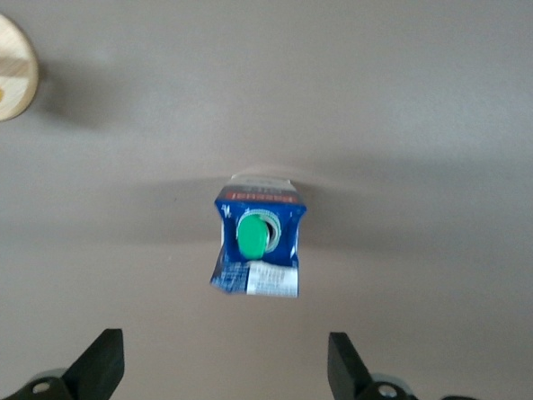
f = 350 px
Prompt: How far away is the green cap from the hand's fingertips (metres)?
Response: 0.102m

